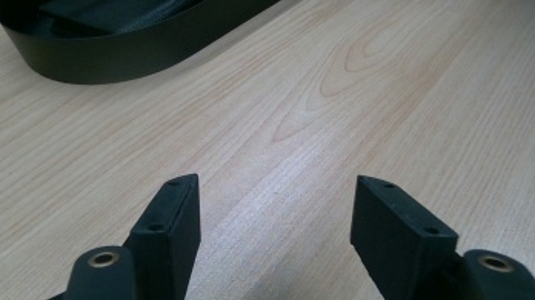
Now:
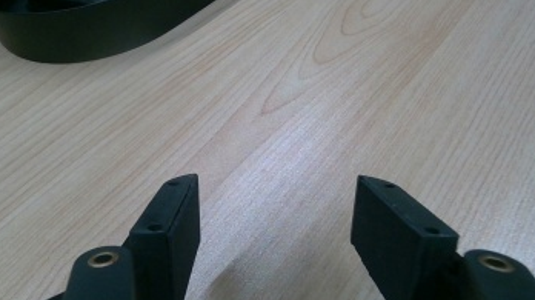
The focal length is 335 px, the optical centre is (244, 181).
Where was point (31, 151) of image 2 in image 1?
[56, 166]
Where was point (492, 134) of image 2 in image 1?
[480, 168]
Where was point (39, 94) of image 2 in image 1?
[62, 112]
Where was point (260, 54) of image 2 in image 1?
[271, 85]
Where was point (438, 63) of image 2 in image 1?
[433, 102]
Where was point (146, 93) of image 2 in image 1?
[165, 116]
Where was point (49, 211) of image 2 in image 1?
[75, 224]
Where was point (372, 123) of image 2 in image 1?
[374, 154]
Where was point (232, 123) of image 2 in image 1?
[246, 148]
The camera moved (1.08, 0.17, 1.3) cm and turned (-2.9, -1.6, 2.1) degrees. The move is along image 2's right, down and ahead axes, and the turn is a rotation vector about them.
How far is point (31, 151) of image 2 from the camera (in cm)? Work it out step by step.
In image 1: (56, 166)
Lens distortion: small
Corrected for the turn = (56, 166) rotated by (2.9, 1.6, -2.1) degrees = (67, 156)
Shift in x = 67 - 31 = 36 px
Pixels from centre = 67 - 244 = -177 px
Depth = (focal length * move right - pixels from centre * move ahead) / shift = (335 * 1.08 - (-177) * 1.3) / 36 = (361.8 - (-230.1)) / 36 = 591.9 / 36 = 16.4 cm
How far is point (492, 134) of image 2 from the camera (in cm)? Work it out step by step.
In image 1: (480, 168)
Lens distortion: small
Corrected for the turn = (480, 168) rotated by (2.9, 1.6, -2.1) degrees = (494, 141)
Shift in y = 141 - 134 = 7 px, too small to triangulate
Depth: about 14.0 cm
